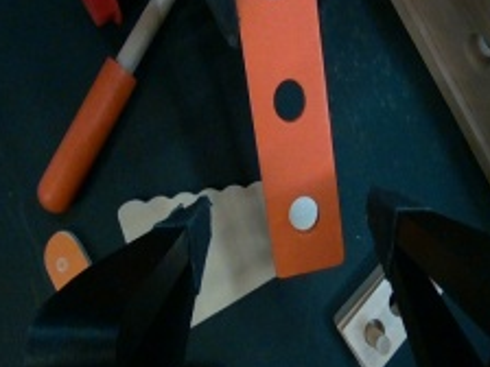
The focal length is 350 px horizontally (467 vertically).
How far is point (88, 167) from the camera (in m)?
0.203
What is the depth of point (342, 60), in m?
0.225
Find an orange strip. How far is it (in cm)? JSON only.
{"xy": [281, 42], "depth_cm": 14.0}
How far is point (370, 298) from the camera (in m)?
0.199
